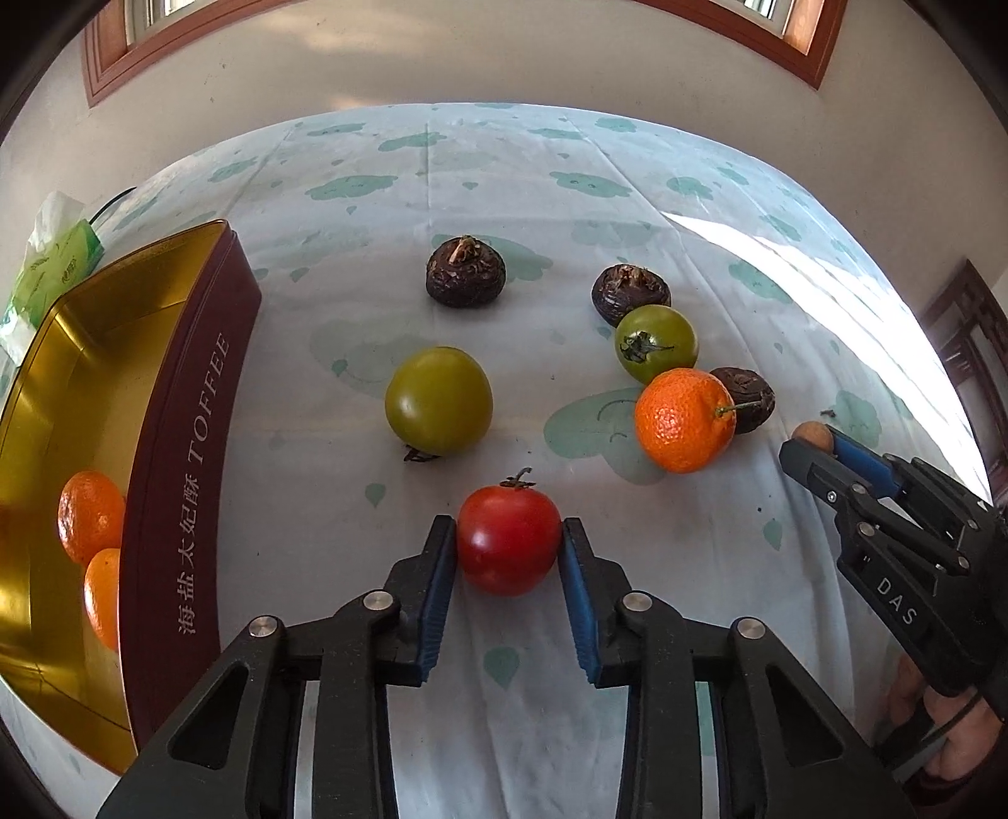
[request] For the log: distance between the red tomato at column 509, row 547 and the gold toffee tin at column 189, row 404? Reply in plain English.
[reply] My estimate is 0.123 m.
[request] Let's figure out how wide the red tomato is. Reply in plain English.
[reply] Something like 0.032 m.
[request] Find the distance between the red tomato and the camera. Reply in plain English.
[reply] 0.102 m from the camera.
